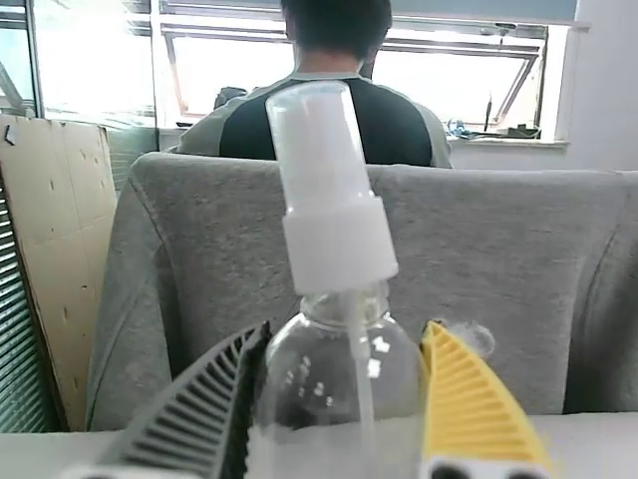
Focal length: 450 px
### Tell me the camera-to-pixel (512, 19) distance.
2693 mm.

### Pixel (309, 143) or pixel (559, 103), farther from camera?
Pixel (559, 103).

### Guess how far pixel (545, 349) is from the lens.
405 mm.

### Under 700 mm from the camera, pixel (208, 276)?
Yes.

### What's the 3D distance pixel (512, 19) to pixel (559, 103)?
575 mm.

